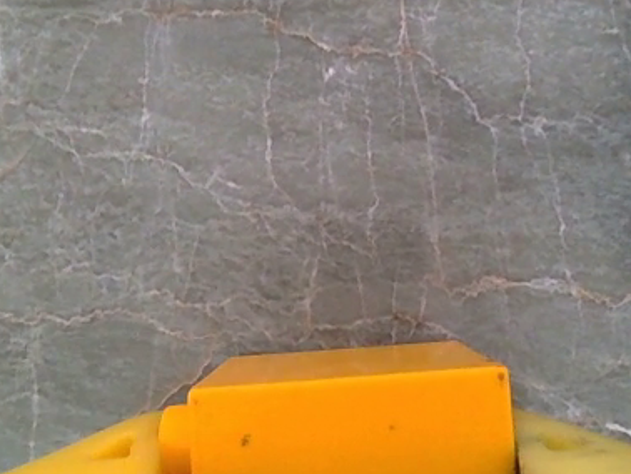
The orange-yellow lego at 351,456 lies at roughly 8 cm from the camera.
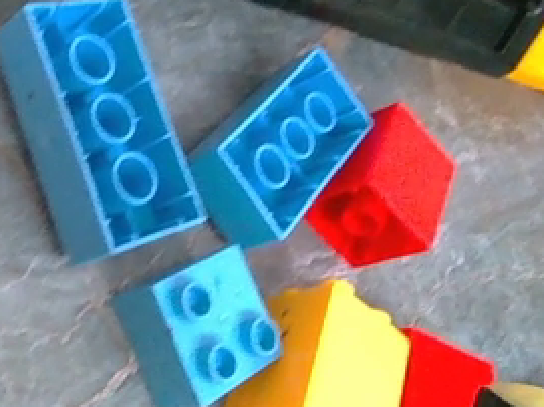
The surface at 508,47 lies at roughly 32 cm from the camera.
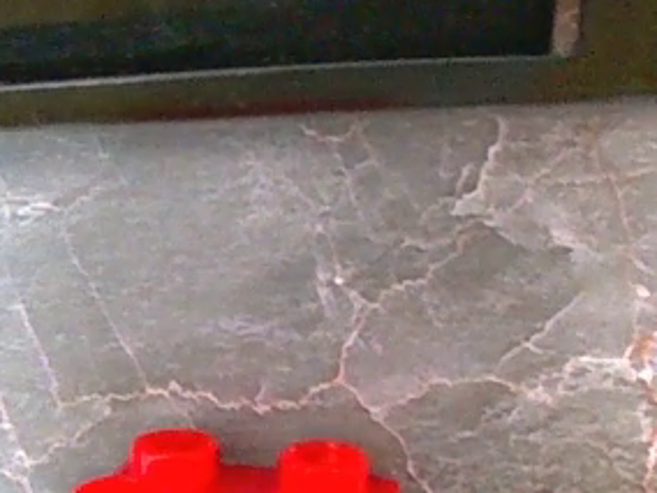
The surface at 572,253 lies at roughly 10 cm from the camera.
